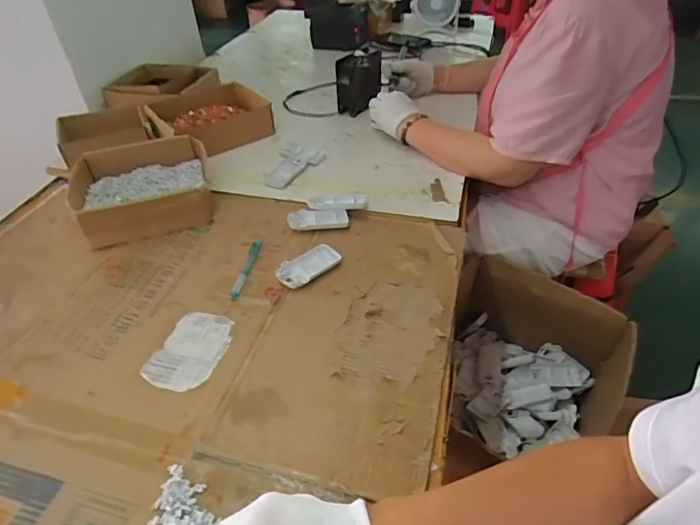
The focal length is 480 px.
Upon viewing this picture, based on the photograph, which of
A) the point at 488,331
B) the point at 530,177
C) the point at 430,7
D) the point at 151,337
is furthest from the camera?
the point at 430,7

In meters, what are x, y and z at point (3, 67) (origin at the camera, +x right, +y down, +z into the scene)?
(-0.719, -0.406, 0.996)

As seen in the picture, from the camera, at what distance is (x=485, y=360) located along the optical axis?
908 millimetres

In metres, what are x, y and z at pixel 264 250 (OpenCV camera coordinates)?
(-0.129, -0.018, 0.723)

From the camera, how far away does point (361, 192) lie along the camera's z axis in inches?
31.93

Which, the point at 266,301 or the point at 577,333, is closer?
the point at 266,301

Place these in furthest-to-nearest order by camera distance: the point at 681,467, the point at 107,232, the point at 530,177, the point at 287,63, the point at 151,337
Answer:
the point at 287,63 > the point at 530,177 > the point at 107,232 > the point at 151,337 > the point at 681,467

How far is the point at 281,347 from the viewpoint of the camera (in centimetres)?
58.3

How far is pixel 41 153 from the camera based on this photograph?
3.764ft

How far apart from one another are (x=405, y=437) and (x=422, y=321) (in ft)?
0.549

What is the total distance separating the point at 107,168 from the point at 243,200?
25.2cm

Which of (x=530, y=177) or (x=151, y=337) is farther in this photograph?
(x=530, y=177)

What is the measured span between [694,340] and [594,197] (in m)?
1.086

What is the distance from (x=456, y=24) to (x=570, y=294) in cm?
85.9

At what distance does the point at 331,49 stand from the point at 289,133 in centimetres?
45.1

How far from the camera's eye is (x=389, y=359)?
1.889ft

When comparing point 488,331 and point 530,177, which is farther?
point 488,331

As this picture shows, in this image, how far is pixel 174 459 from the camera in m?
0.484

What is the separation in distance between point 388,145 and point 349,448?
0.588 metres

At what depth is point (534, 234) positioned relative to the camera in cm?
87.2

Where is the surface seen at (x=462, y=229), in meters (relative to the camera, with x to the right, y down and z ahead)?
(0.177, -0.052, 0.757)

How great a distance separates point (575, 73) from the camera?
686mm

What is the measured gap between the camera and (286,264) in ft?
2.197
